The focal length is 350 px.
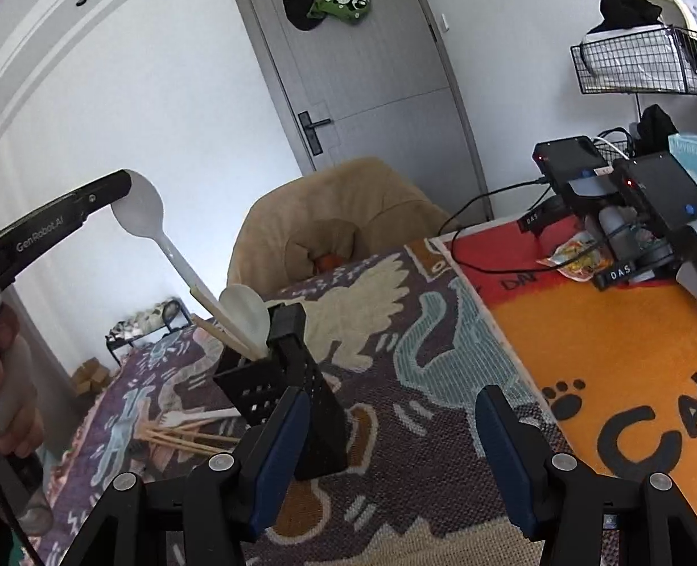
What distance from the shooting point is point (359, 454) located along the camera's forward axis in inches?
10.12

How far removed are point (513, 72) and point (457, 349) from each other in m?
1.050

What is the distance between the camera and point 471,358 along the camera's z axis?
0.979 feet

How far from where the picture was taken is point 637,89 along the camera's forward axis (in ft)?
1.042

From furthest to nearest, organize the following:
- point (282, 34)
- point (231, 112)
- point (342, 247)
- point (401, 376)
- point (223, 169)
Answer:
point (223, 169) → point (231, 112) → point (282, 34) → point (342, 247) → point (401, 376)

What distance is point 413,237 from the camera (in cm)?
65.4

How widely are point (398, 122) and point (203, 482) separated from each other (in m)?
1.769

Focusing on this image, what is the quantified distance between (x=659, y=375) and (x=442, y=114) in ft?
5.503

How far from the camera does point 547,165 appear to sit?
14.09 inches

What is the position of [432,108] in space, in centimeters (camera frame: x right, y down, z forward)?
(39.4, -87.6, 156.2)

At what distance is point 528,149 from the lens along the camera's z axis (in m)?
1.050

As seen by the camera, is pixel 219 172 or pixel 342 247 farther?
pixel 219 172

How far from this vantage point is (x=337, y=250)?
0.780m

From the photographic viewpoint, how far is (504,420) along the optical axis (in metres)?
0.084

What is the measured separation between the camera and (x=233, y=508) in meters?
0.062

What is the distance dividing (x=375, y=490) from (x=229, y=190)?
1.773 meters

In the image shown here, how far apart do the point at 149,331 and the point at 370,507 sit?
200.9 centimetres

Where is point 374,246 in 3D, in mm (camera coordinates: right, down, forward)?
(51, -75, 710)

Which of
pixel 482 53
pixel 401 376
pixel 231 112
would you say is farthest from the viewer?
pixel 231 112

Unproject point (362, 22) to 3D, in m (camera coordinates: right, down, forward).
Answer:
(0.023, -1.275, 1.368)

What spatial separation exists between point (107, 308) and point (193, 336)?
1989mm

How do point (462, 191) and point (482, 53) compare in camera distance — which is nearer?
point (482, 53)

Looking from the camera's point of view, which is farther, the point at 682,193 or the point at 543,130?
the point at 543,130
